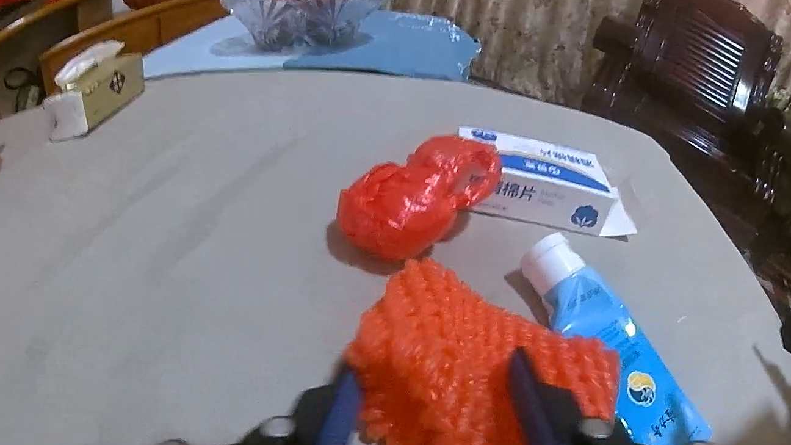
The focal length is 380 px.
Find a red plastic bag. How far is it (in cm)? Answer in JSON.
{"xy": [395, 212], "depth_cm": 16.6}
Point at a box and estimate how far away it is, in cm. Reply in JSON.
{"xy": [551, 184], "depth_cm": 21.3}
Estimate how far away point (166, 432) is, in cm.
10.5
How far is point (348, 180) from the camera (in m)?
0.23
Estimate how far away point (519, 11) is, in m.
1.70
